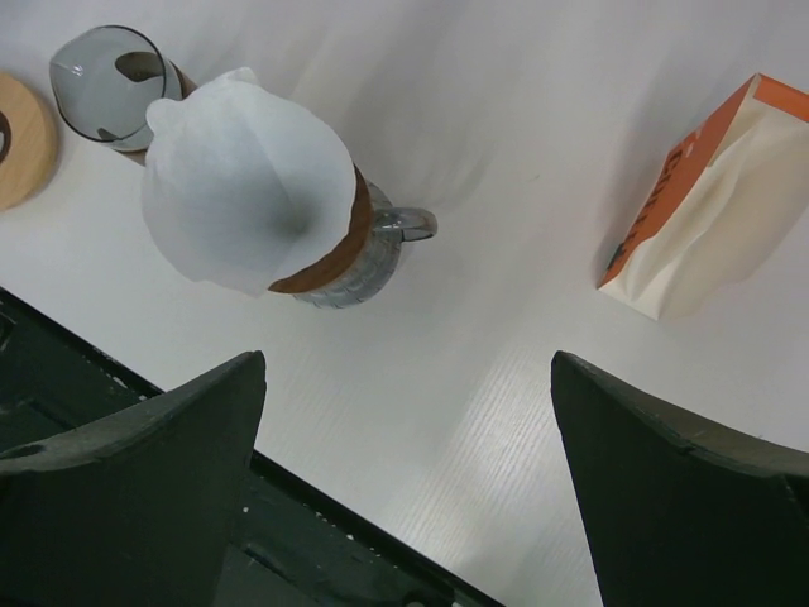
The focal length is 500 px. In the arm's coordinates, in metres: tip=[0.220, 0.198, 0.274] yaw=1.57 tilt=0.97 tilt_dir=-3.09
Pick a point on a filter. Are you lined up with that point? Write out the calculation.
Filter: at (239, 190)
Going straight down, the gripper lands at: (437, 352)
Error right in the picture ~ -0.108 m
Error up in the picture ~ 0.096 m
Picture right, in the arm's axes = (cos(yaw), sin(yaw)) = (cos(1.57), sin(1.57)) = (0.001, 1.000)
Picture up, in the arm's axes = (-sin(yaw), cos(yaw)) = (-1.000, 0.001)
Move = error right * picture right + error up * picture up = -0.108 * (0.001, 1.000) + 0.096 * (-1.000, 0.001) = (-0.096, -0.108) m
Goal = tip + move = (0.220, 0.198) + (-0.096, -0.108) = (0.124, 0.090) m
Distance to move = sqrt((-0.096)**2 + (-0.108)**2) = 0.144 m
Lined up (within 0.02 m)? 0.144 >= 0.02, so no
